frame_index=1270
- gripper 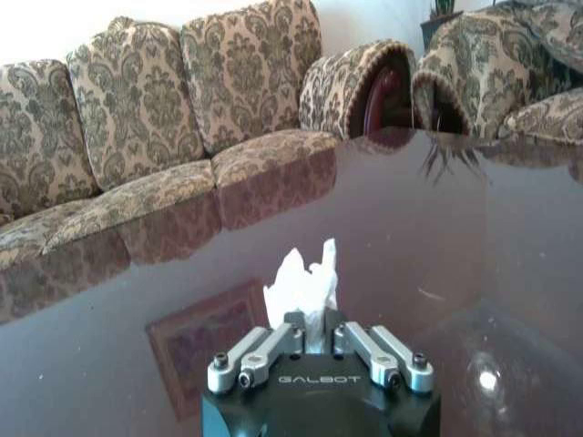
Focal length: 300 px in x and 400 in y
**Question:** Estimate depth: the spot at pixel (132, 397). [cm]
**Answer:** About 23.3 centimeters.

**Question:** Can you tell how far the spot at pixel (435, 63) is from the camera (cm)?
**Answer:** About 98.2 centimeters.

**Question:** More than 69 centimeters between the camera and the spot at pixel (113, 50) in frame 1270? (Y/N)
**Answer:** Y.

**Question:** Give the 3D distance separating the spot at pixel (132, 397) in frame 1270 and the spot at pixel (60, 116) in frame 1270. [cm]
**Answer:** About 157.0 centimeters.

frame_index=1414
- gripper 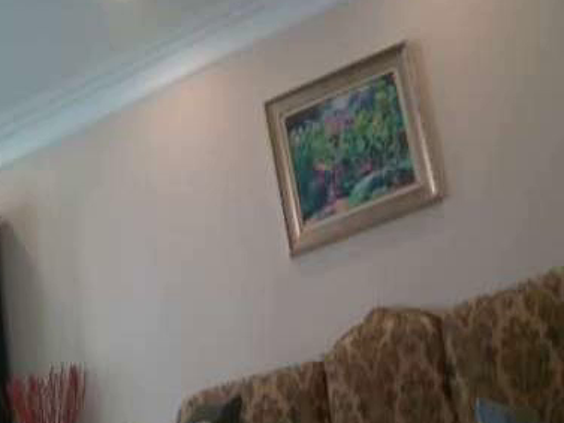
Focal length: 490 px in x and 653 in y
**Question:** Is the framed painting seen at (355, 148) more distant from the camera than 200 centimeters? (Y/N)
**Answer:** Y.

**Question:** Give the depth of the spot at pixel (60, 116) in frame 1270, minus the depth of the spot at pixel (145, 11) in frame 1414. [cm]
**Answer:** -134.2 centimeters.

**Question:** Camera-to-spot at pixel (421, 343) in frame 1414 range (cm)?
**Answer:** About 199.2 centimeters.

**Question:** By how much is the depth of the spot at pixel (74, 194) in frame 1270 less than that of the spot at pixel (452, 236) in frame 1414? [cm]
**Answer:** 88.9 centimeters.

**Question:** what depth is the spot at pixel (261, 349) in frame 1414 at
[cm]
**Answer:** About 248.8 centimeters.

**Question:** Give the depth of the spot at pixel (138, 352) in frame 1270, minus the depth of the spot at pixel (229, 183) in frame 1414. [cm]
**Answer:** -241.7 centimeters.

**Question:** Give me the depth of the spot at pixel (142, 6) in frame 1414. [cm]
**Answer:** About 268.6 centimeters.

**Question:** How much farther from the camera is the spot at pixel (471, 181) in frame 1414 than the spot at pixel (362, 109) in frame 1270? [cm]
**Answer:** 114.6 centimeters.

